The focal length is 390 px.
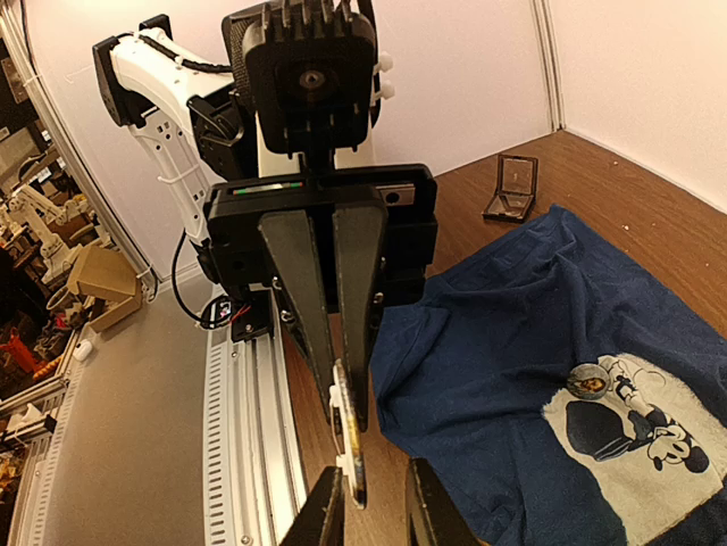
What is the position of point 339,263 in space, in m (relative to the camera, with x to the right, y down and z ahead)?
(-0.010, -0.002, 0.134)

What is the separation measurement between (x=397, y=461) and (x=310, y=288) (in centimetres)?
28.6

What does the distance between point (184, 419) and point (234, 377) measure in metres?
0.094

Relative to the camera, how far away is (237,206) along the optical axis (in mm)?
144

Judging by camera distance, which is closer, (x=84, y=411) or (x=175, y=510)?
(x=175, y=510)

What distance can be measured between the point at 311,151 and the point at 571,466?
1.049ft

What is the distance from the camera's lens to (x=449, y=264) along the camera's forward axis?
1.798ft

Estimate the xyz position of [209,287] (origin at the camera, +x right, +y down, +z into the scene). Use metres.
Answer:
(-0.306, 0.034, 0.699)

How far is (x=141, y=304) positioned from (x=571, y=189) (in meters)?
0.878

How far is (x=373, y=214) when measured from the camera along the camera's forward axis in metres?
0.143

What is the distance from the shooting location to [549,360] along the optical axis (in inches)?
14.47

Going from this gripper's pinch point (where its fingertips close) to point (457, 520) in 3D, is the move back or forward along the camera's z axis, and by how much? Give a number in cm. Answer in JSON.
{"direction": "back", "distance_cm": 3.0}

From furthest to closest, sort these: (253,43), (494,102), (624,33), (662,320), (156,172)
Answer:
(494,102), (156,172), (624,33), (662,320), (253,43)

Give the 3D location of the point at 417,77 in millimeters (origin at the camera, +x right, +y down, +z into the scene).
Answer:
(96, -379, 698)

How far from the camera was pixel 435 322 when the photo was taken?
453mm

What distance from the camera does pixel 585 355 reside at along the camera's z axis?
339mm

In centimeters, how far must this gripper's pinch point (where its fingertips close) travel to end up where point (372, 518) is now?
27.5

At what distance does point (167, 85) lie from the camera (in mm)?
266

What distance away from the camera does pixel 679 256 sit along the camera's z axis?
40.9cm

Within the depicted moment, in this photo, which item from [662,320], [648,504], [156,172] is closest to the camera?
[648,504]

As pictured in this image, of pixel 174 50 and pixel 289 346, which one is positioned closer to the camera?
pixel 174 50

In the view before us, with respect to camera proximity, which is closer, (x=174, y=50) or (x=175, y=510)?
(x=174, y=50)

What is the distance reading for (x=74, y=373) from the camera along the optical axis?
2.042ft

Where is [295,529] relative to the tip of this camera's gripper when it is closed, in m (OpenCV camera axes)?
(-0.015, -0.006, -0.031)

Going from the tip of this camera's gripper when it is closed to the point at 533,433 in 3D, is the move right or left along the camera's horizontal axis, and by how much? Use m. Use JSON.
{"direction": "right", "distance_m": 0.150}

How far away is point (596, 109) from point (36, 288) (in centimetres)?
365.0

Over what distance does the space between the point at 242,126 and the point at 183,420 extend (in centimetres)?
41.0
